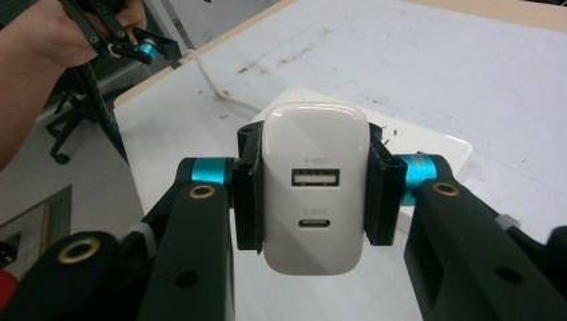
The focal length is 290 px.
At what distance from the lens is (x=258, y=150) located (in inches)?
3.81

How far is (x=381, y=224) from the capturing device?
9.2cm

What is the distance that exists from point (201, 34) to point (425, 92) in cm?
203.8

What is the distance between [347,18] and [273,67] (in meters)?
0.163

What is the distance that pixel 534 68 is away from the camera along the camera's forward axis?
30.6 centimetres

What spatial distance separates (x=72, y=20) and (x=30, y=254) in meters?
1.605

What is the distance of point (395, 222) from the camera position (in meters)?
0.092

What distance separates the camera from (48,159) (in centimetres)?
192.0

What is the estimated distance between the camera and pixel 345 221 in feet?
0.325

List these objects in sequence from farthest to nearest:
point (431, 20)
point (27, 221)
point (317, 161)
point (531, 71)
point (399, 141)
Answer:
point (27, 221) > point (431, 20) > point (531, 71) > point (399, 141) > point (317, 161)

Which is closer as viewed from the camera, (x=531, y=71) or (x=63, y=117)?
(x=531, y=71)

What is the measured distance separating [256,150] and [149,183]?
322 mm

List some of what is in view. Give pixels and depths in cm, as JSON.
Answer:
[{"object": "white USB charger", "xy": [314, 186], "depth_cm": 9.7}]

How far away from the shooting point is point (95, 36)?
247 millimetres

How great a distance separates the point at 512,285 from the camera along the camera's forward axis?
0.049 metres

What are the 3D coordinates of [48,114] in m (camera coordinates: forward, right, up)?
(2.306, -1.873, 0.366)

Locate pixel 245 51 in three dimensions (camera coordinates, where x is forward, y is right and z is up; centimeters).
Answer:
(53.0, -6.9, 19.8)

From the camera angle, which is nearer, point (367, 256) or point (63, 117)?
point (367, 256)
